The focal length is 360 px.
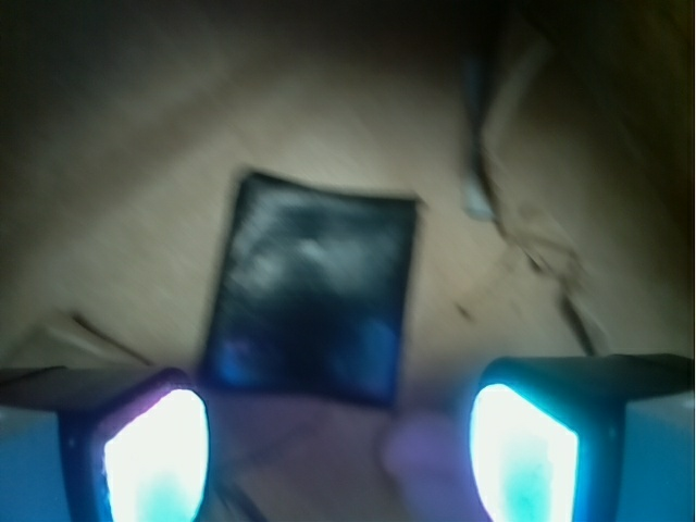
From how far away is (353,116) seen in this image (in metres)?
0.103

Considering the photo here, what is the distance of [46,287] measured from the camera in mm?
87

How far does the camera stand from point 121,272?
90mm

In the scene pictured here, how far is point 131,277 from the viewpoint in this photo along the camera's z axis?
90mm

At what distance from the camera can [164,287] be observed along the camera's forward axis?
91 millimetres

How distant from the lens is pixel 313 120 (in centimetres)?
10.1

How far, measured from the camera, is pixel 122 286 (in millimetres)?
90

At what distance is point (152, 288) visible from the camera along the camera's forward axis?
0.297 ft

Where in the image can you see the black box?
(310, 291)
